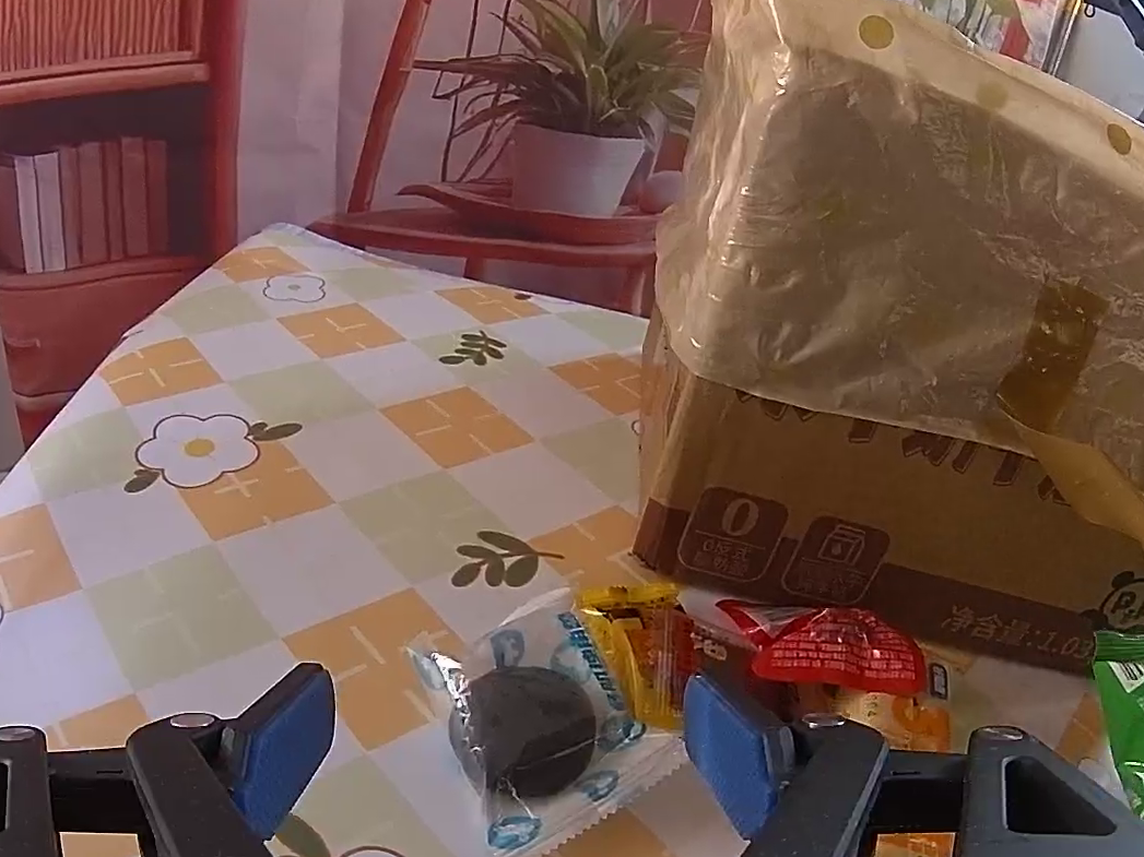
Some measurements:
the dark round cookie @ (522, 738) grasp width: 45 millimetres.
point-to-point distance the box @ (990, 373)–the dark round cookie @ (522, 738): 197 millimetres.
